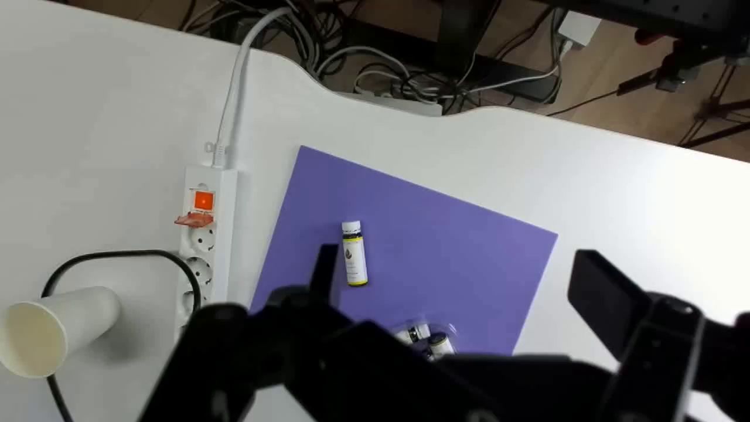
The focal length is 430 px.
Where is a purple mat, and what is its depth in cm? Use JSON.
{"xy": [445, 234], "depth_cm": 52.1}
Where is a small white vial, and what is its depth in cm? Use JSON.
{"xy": [355, 255], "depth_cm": 51.0}
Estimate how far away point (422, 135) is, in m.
0.510
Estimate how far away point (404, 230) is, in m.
0.525
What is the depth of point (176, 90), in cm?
53.0
